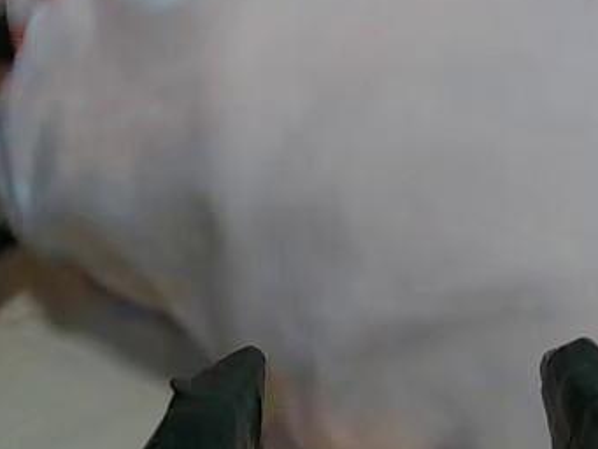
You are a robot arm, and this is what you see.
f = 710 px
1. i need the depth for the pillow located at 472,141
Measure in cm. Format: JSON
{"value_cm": 16.8}
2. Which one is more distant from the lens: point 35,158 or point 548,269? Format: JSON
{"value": "point 35,158"}
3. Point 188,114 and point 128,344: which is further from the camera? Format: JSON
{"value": "point 128,344"}
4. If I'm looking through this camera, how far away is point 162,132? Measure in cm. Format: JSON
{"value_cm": 19.2}
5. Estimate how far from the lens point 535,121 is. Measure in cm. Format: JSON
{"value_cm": 16.8}
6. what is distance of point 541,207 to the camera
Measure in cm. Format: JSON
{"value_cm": 15.7}
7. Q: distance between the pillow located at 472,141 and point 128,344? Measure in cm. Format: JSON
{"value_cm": 16.3}
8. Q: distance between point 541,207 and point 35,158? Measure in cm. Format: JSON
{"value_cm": 14.3}
